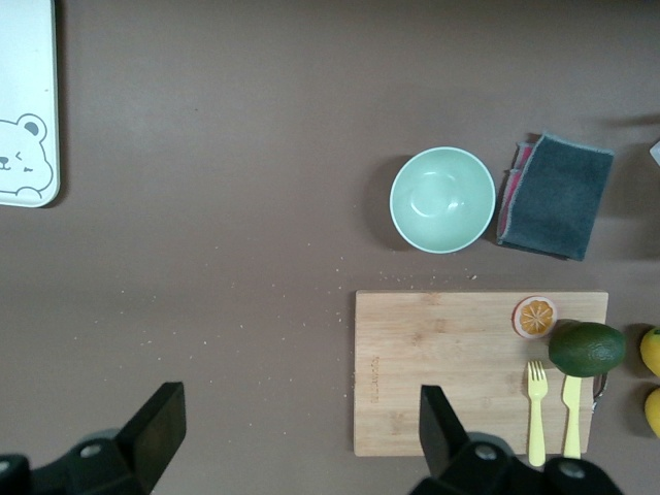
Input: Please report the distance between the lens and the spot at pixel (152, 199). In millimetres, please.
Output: 498 millimetres
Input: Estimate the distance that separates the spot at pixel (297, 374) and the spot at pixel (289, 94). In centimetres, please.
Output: 36.3 centimetres
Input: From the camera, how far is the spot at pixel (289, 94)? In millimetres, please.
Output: 476 millimetres
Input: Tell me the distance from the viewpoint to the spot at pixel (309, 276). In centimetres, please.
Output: 51.8 centimetres
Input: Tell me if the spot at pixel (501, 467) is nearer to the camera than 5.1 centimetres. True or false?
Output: False
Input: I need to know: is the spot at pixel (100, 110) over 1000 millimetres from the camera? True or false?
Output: False
